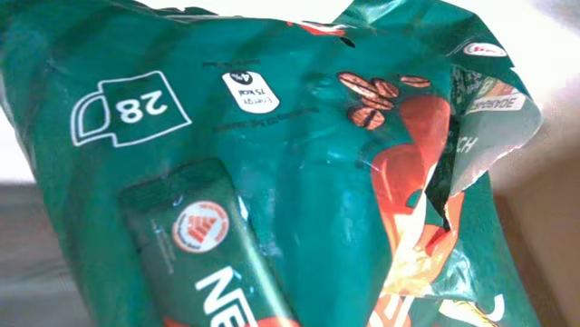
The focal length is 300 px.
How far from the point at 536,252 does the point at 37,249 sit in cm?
91.2

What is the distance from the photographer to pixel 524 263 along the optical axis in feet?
1.893

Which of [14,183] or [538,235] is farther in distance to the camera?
[538,235]

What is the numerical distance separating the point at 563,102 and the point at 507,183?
0.857ft

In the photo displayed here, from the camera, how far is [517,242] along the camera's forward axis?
602 mm

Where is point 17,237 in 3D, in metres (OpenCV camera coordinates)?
(-0.432, 0.120, 0.467)

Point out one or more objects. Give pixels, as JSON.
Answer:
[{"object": "green coffee bag", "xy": [299, 173]}]

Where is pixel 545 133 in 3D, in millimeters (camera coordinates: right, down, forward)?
(432, -48, 488)

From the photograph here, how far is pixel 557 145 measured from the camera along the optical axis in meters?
0.518

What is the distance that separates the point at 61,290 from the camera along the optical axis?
0.438 meters

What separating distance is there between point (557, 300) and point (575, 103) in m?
0.372

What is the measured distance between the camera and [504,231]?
61.3cm

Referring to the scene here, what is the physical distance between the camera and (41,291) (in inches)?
17.09

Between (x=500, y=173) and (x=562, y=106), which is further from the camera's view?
(x=500, y=173)

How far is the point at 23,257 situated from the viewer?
45.4 cm

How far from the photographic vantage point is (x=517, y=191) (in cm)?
63.4

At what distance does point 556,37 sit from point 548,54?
2.2 centimetres

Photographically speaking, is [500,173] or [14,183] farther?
[500,173]
